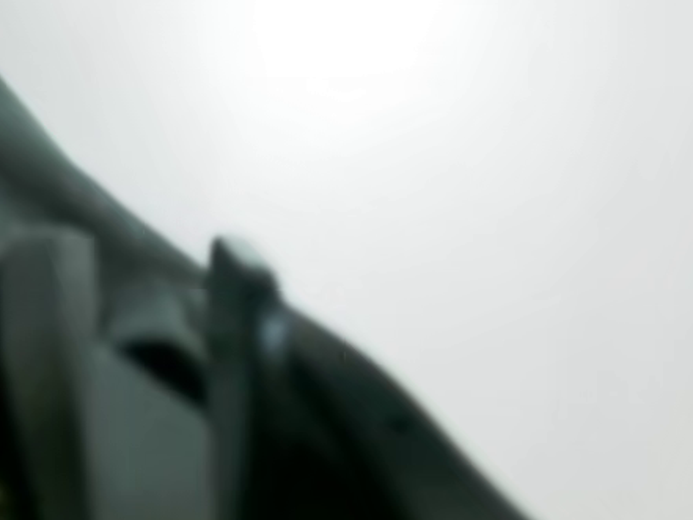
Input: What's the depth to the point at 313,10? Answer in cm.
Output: Approximately 25.4 centimetres
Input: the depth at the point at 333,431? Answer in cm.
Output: Approximately 8.2 centimetres
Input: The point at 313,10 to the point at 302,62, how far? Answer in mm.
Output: Approximately 15 millimetres
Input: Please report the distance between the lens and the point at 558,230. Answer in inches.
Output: Approximately 10.5 inches
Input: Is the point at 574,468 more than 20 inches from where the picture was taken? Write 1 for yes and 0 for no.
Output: 0
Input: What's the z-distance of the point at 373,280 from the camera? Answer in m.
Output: Approximately 0.251 metres
